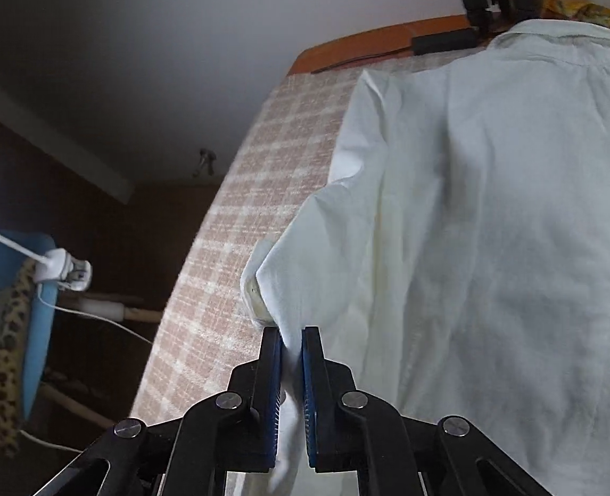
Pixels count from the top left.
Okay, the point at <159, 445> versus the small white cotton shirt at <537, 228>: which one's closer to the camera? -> The point at <159, 445>
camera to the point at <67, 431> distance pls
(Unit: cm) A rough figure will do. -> 78 cm
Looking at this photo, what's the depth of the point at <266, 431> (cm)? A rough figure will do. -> 7 cm
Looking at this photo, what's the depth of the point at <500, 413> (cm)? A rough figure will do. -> 12 cm
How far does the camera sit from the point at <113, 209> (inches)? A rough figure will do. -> 49 in
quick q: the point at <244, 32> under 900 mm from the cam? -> Yes
